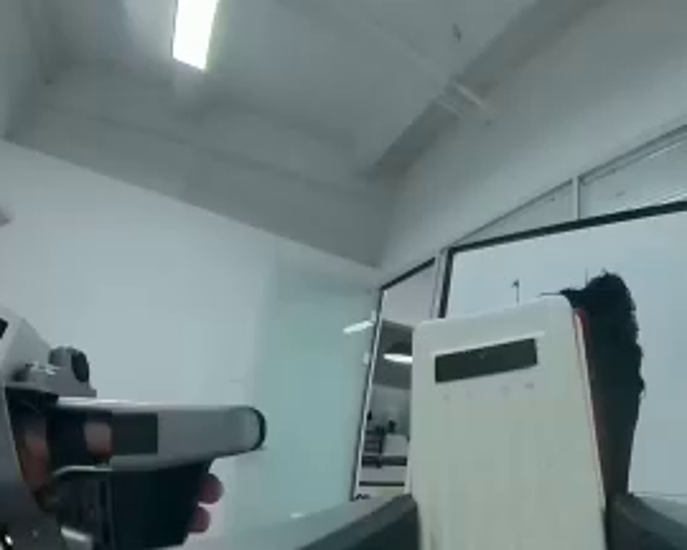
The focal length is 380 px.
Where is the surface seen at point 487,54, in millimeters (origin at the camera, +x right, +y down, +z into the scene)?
(762, -1367, 2108)

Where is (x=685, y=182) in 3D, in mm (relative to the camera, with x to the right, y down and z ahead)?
(1093, -360, 934)

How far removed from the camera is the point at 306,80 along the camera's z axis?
9.092 ft

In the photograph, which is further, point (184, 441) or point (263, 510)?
point (263, 510)

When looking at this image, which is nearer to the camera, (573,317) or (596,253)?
(573,317)

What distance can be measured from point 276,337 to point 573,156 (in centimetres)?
225.0

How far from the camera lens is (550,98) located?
1.752m

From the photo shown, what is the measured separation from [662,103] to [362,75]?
1.955 metres

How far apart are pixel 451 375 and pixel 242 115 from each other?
3.532 m

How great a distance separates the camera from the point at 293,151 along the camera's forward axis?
3.320 metres

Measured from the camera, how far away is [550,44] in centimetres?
189.0

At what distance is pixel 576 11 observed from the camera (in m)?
1.677

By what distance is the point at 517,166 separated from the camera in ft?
6.121

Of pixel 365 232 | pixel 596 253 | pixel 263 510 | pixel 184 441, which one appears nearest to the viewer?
pixel 184 441

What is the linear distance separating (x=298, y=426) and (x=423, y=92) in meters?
2.444

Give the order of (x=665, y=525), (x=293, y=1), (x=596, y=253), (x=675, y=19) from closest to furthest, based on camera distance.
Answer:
(x=665, y=525), (x=596, y=253), (x=675, y=19), (x=293, y=1)

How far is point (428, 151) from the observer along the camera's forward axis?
298.5 centimetres

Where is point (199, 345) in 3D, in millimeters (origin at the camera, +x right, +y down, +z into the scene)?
(-967, 440, 2697)

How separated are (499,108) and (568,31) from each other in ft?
2.031

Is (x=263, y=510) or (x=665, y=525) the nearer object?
(x=665, y=525)

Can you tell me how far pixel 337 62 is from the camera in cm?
254.8

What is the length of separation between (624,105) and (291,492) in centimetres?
302.5

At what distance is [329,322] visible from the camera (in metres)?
3.033
